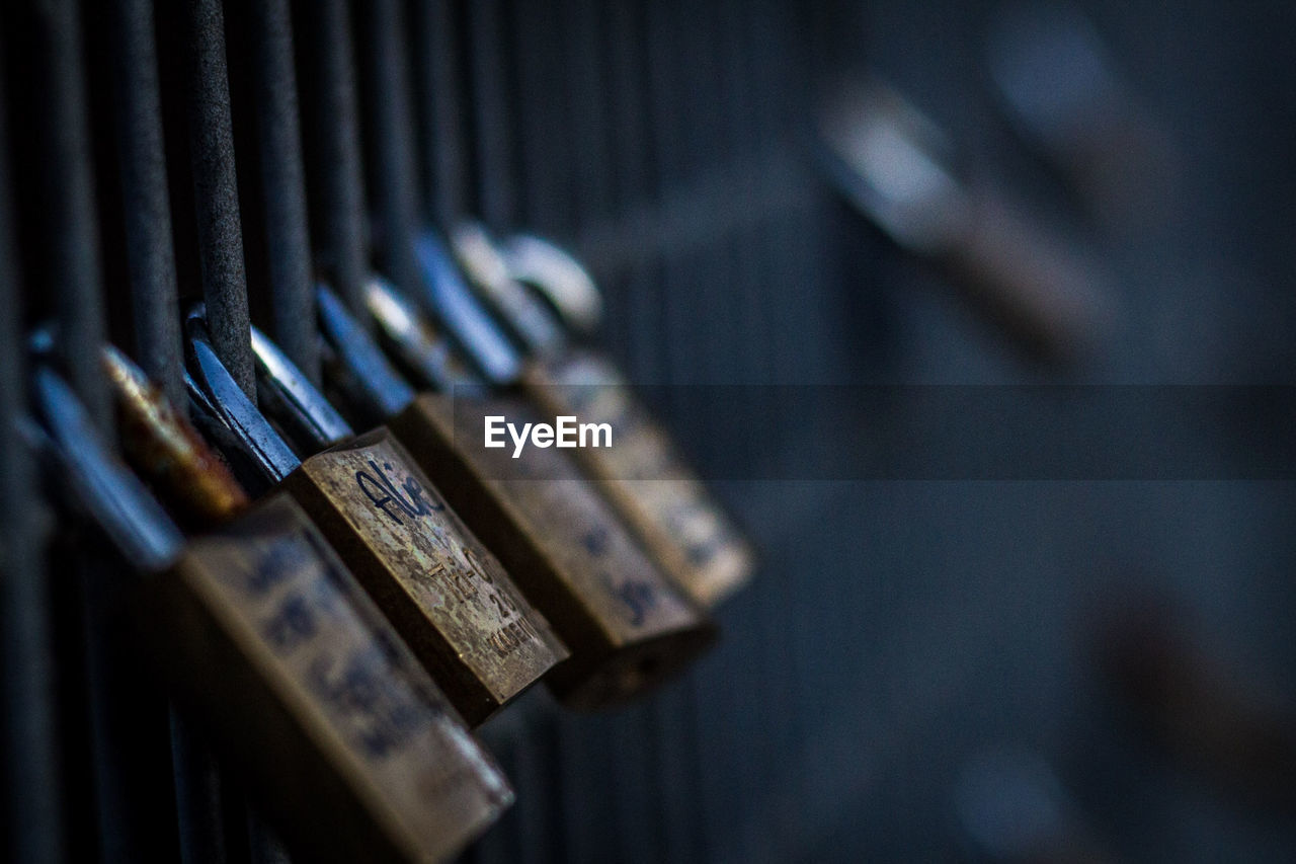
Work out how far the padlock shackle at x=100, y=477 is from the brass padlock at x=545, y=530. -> roughly 6.0cm
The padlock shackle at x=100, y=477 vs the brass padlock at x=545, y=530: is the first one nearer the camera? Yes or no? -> yes
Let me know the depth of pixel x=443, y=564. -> roughly 20.7cm
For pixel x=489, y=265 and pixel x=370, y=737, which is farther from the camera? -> pixel x=489, y=265
